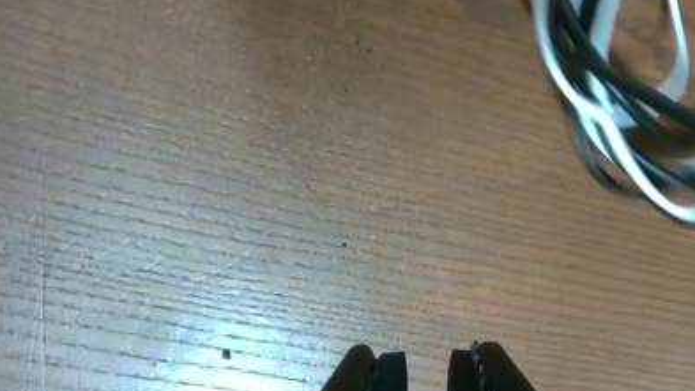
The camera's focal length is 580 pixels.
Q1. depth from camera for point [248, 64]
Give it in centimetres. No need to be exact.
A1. 19 centimetres

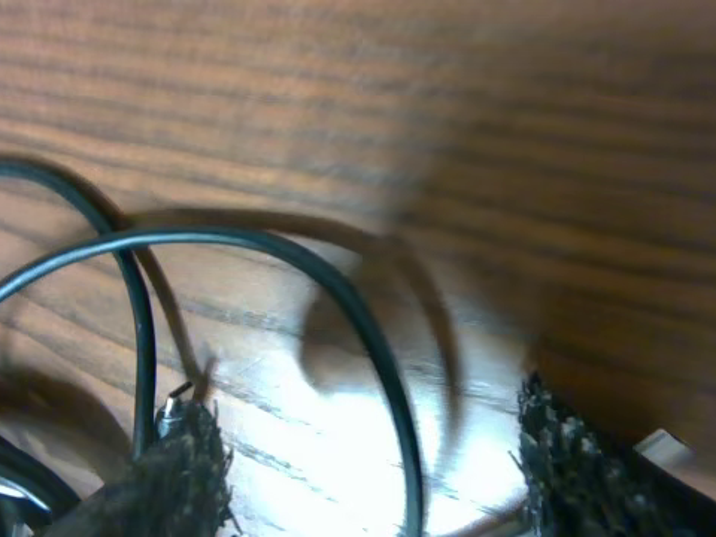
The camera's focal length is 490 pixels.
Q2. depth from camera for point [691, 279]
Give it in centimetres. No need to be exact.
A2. 9 centimetres

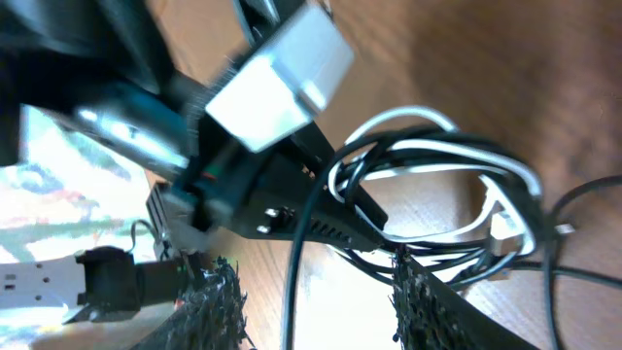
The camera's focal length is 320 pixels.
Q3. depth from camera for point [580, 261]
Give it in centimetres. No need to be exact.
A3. 20 centimetres

